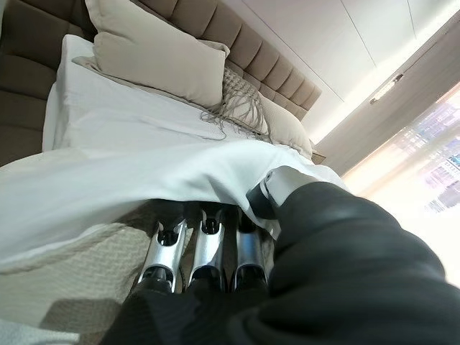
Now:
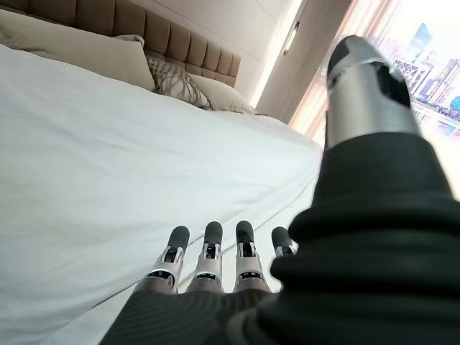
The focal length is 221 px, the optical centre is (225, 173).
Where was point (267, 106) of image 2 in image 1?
[329, 148]
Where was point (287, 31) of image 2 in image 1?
[382, 80]
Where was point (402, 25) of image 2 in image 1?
out of view
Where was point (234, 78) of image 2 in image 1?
[306, 111]
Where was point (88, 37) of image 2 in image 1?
[176, 35]
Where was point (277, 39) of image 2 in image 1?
[369, 84]
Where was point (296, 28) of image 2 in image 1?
[396, 80]
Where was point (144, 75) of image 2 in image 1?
[214, 87]
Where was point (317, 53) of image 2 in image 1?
[408, 113]
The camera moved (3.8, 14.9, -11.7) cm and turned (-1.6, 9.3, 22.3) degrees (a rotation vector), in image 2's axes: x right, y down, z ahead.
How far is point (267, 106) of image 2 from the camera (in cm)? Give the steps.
Same point in image 1: (329, 148)
Lens distortion: small
With the camera's turn undone = (329, 148) rotated by (1.6, -9.3, -22.3) degrees = (272, 114)
Disparity in y = 114 − 106 = 8 px, too small to triangulate
Estimated depth ≈ 320.3 cm
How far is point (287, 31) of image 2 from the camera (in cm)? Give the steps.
Same point in image 1: (382, 80)
Lens distortion: small
With the camera's turn undone = (382, 80) rotated by (1.6, -9.3, -22.3) degrees = (293, 38)
Disparity in y = 38 − 31 = 7 px, too small to triangulate
Estimated depth ≈ 267.9 cm
